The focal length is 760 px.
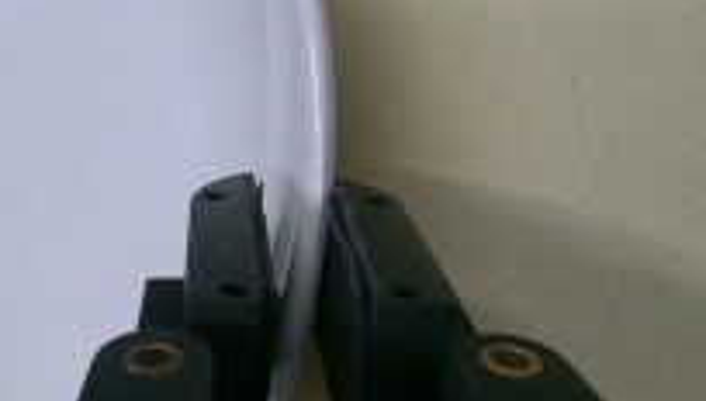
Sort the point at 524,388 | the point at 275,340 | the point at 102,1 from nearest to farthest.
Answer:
the point at 524,388 → the point at 275,340 → the point at 102,1

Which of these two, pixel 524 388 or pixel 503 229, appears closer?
pixel 524 388

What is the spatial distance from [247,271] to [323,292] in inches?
0.58

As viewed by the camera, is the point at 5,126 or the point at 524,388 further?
the point at 5,126

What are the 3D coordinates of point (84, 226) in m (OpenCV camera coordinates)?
(-0.060, 0.006, 0.162)

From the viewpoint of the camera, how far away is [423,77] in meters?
0.13

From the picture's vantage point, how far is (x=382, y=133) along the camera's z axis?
131mm

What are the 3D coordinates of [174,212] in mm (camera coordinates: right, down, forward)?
(-35, 2, 144)

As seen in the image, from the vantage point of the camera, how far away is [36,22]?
0.627 ft

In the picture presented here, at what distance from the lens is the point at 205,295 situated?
76mm

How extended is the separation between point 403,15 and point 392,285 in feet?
0.23

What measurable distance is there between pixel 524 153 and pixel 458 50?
2.2 centimetres

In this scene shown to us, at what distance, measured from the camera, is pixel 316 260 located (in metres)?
0.09

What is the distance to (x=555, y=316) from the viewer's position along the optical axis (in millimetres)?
108

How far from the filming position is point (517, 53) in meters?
0.12

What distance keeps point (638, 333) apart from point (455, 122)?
4.2cm

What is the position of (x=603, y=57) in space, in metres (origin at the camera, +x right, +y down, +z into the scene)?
(0.035, -0.020, 0.114)

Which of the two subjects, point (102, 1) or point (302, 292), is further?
point (102, 1)

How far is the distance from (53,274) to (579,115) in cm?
11.5

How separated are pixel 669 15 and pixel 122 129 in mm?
107

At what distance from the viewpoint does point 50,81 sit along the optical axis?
0.18 meters

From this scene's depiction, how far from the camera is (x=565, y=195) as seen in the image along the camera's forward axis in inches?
4.40

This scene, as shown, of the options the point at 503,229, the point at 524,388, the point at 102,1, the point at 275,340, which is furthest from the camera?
the point at 102,1
